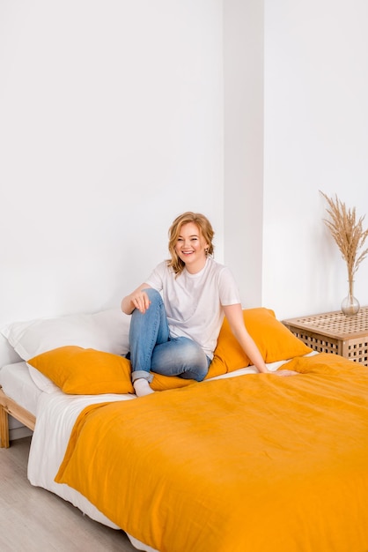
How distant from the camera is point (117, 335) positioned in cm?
293

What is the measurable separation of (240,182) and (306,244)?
0.52 metres

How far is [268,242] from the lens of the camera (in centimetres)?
348

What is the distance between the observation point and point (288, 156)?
11.4ft

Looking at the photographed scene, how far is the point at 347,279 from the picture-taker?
388cm

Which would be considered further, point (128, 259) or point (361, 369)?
point (128, 259)

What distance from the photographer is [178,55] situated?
343 cm

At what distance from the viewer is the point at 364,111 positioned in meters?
3.80

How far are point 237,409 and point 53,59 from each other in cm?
187

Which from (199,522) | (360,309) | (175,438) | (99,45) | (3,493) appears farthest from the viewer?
(360,309)

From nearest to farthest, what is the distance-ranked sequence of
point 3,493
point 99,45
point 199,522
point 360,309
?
point 199,522 < point 3,493 < point 99,45 < point 360,309

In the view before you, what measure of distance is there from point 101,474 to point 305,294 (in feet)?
6.50

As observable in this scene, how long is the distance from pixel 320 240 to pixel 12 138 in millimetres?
1790

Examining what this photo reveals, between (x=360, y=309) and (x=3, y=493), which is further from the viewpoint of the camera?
(x=360, y=309)

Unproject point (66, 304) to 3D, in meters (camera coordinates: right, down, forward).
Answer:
(-0.58, 0.14, 3.19)

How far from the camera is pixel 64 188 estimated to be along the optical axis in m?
3.13

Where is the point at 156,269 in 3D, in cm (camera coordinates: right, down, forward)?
(-12, -3, 282)

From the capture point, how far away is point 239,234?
142 inches

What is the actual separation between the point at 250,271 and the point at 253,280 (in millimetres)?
58

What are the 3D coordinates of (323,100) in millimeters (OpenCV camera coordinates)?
(777, -973, 3590)

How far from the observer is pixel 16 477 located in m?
2.61

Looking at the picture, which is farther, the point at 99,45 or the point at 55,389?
the point at 99,45

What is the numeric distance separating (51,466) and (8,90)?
168 cm
